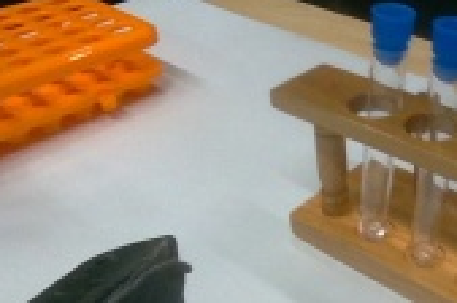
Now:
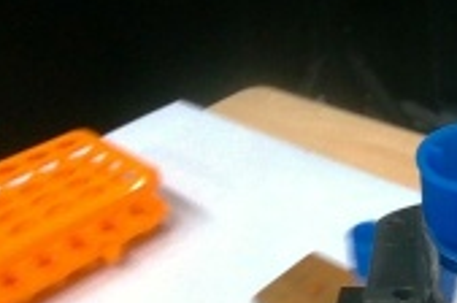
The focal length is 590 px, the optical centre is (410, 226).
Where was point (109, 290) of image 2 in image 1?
[105, 135]
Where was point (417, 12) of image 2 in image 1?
out of view
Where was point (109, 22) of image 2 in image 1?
out of view
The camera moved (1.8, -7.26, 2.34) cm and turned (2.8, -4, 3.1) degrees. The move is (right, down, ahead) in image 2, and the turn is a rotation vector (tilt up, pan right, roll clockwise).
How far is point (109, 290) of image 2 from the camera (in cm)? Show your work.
In image 1: (105, 135)
Lens distortion: small
Corrected for the turn = (105, 135) rotated by (-2.8, 4, -3.1) degrees = (153, 182)
Parallax in y = 182 - 290 = -108 px
Pixels from centre = 182 - 226 = -44 px
Depth = (focal length * move down - pixels from centre * move ahead) / parallax = (590 * (-7.26) - (-44) * 2.34) / (-108) = (-4283.4 - (-102.96)) / (-108) = -4180.44 / (-108) = 38.7 cm
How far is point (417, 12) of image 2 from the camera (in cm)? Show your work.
In image 1: out of view, so can't triangulate
Depth by eye ~ 151.5 cm
